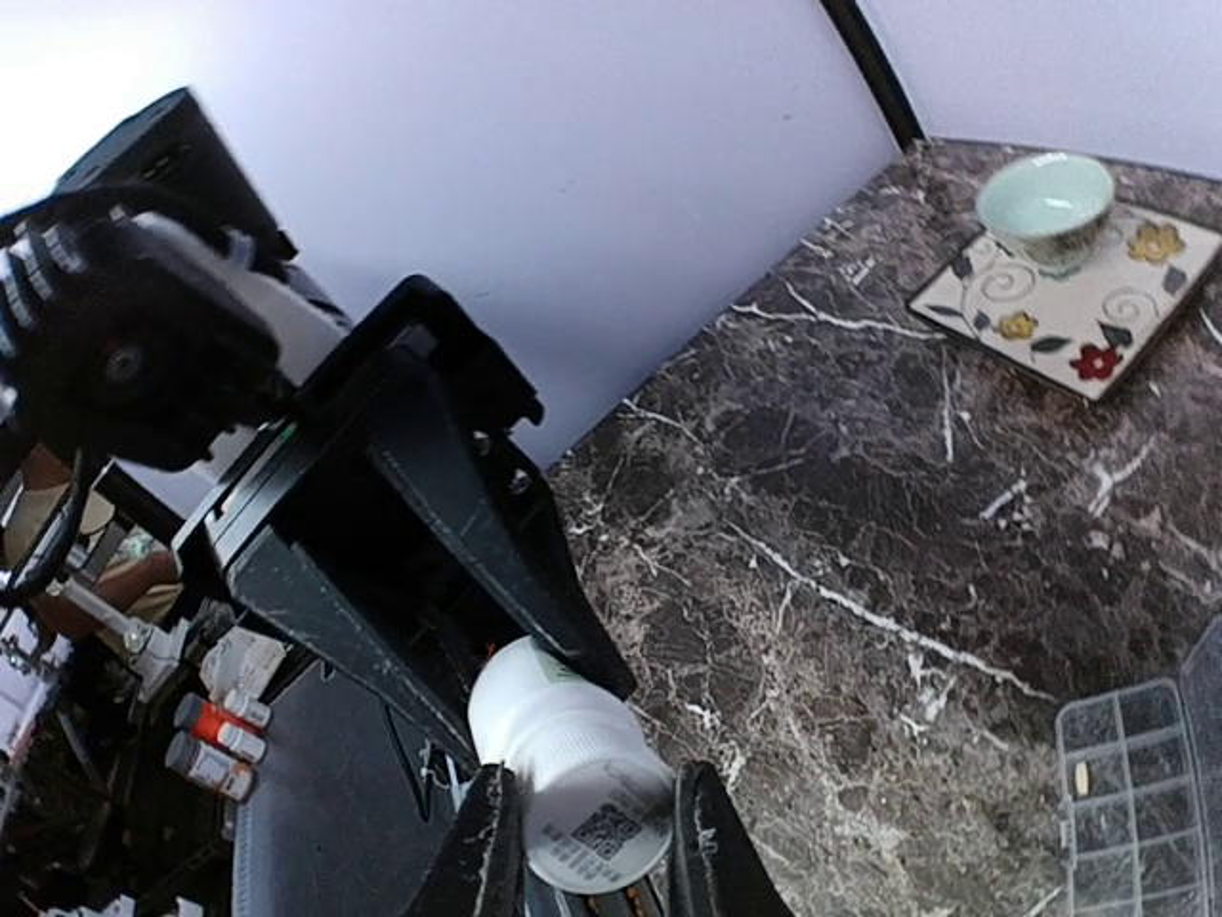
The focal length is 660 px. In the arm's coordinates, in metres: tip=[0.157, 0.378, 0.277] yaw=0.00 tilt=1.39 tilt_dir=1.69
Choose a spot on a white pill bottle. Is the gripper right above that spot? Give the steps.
White pill bottle: pixel (596, 784)
Going straight down, the gripper lands at: (595, 792)
Offset right in the image ≈ 0.006 m
Offset up in the image ≈ -0.002 m
Image right, in the arm's axes = (cos(yaw), sin(yaw)) = (cos(0.00), sin(0.00)) = (1.000, 0.000)
Image up, in the arm's axes = (-sin(yaw), cos(yaw)) = (0.000, 1.000)
Move = offset right * image right + offset up * image up = 0.006 * (1.000, 0.000) + (-0.002) * (0.000, 1.000) = (0.006, -0.002) m
Goal = tip + move = (0.157, 0.378) + (0.006, -0.002) = (0.163, 0.376) m
Length of the move = sqrt(0.006^2 + (-0.002)^2) = 0.006 m
Lined up (within 0.02 m)? 0.006 < 0.02, so yes
